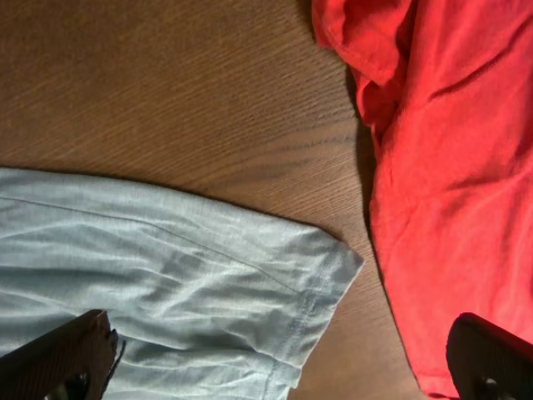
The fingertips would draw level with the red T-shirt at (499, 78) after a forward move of 0.147 meters.
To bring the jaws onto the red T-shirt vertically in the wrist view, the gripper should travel 0.047 meters up.
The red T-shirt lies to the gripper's right.
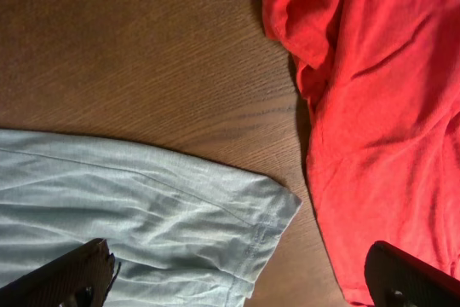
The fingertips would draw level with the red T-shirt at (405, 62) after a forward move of 0.146 meters.
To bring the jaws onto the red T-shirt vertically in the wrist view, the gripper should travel 0.047 meters up.
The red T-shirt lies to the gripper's right.
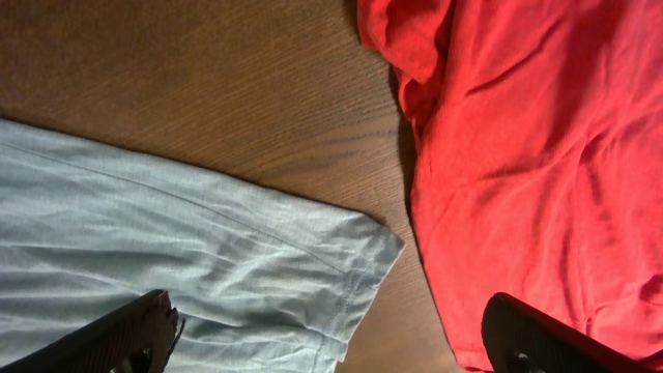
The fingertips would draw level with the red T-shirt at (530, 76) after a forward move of 0.146 meters.
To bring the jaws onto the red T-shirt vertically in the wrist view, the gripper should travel 0.047 meters up.
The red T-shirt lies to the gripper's right.
